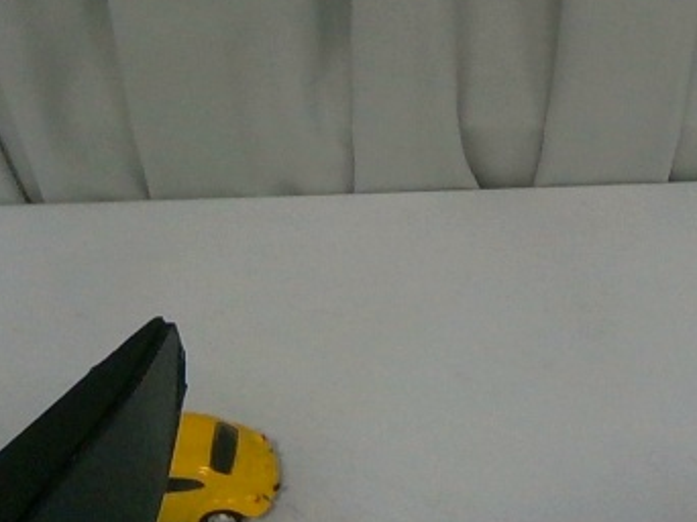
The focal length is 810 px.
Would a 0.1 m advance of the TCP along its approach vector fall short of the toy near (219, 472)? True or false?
true
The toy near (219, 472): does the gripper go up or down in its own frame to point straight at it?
The gripper should go down.
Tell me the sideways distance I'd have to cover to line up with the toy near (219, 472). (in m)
I'd say 0.089 m left.
